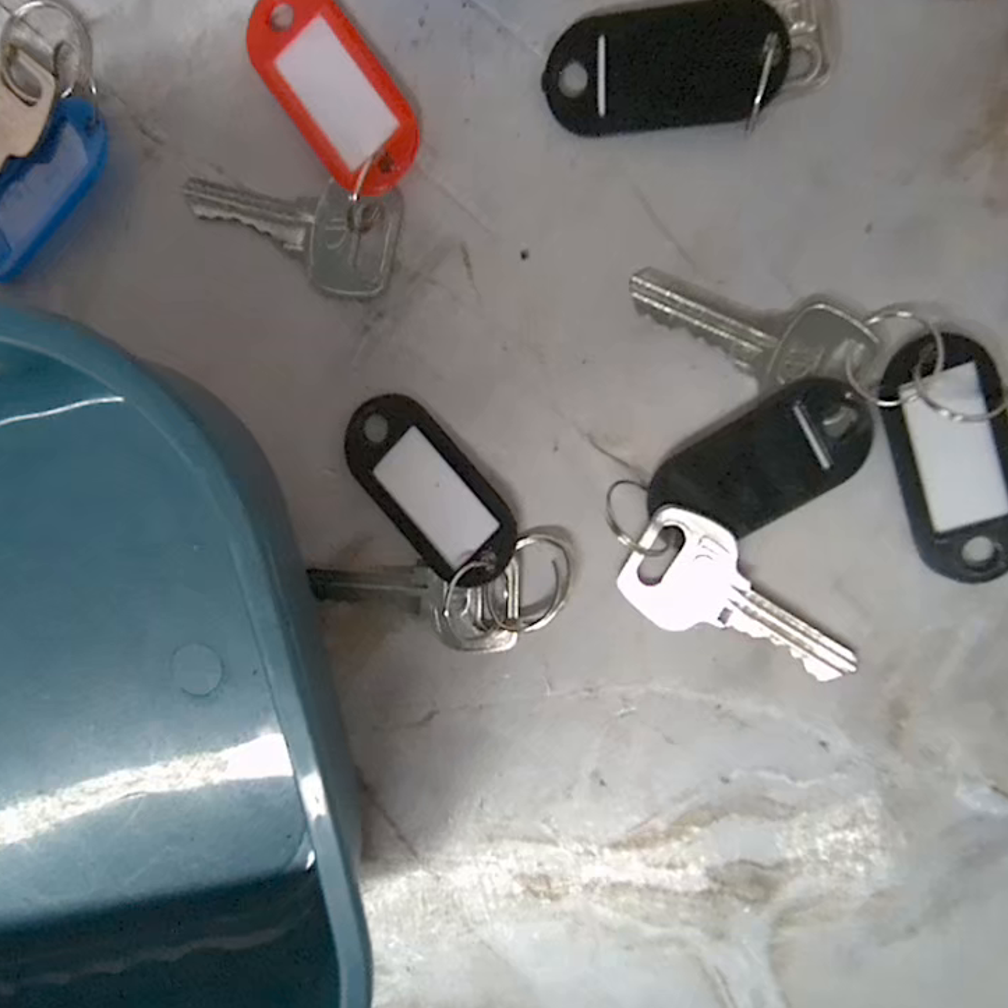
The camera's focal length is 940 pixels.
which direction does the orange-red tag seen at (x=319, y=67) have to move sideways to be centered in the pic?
right
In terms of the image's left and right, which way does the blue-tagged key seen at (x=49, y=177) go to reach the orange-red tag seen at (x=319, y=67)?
right
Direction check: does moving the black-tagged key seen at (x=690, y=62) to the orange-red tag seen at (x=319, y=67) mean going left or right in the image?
left
